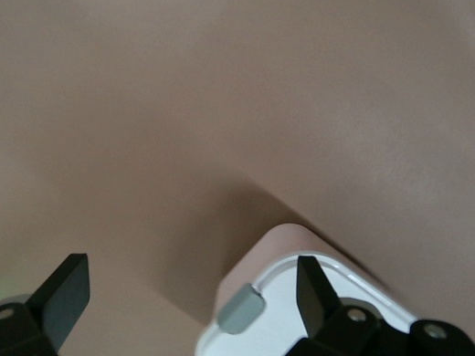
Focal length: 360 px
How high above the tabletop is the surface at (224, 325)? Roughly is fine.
It's 15 cm up.

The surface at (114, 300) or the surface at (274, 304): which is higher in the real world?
It's the surface at (274, 304).

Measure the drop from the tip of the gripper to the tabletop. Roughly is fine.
The tips are 36 cm up.

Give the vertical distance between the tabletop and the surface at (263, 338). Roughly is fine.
It's 15 cm up.

